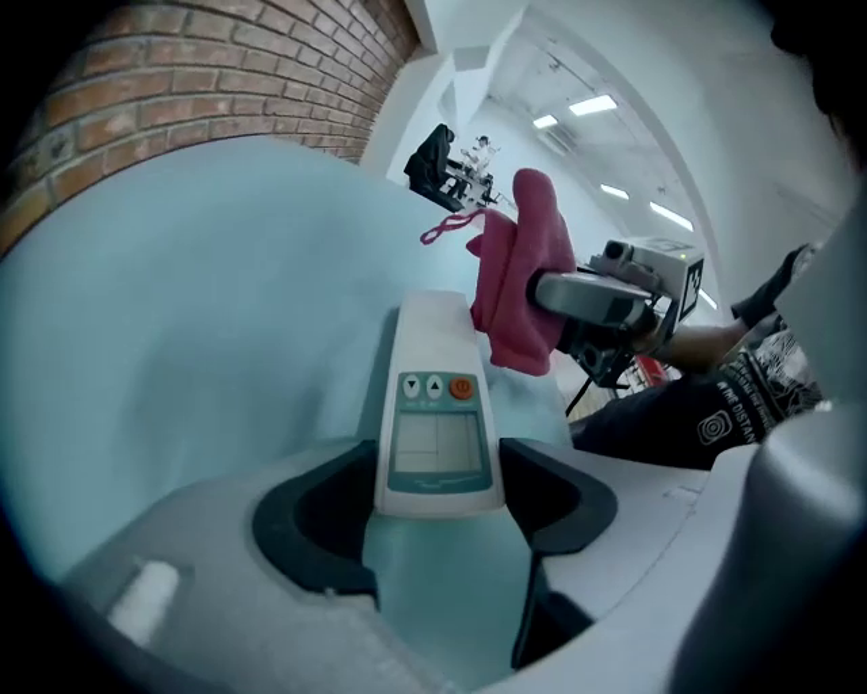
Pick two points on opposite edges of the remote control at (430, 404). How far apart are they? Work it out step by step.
True size: about 5.2 cm
Edges: (384, 404), (489, 404)
Apparent size = 489 - 384 = 105 px
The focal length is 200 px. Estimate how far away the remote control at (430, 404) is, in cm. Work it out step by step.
Depth = focal length * true size / apparent size = 200 * 5.2 / 105 = 9.9 cm
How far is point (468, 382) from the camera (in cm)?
10.3
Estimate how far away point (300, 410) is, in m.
0.095
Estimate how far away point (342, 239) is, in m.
0.201
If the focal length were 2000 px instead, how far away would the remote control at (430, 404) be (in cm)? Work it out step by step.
Depth = focal length * true size / apparent size = 2000 * 5.2 / 105 = 99.0 cm
